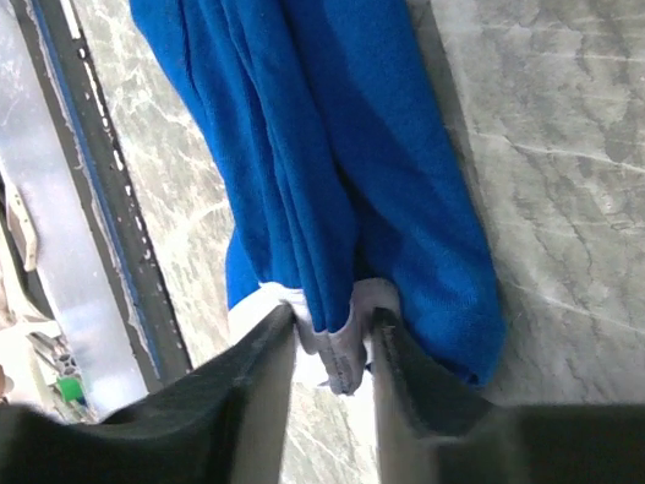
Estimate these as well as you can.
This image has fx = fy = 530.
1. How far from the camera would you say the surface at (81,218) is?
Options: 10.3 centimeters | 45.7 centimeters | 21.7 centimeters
45.7 centimeters
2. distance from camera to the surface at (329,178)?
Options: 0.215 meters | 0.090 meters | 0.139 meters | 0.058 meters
0.139 meters
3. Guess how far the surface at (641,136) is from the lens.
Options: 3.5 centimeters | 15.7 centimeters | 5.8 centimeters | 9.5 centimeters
9.5 centimeters
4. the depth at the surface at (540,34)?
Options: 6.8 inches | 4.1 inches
4.1 inches
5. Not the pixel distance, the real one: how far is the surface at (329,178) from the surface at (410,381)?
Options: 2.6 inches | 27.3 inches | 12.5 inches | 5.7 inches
2.6 inches
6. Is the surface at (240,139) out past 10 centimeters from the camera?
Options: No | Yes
Yes
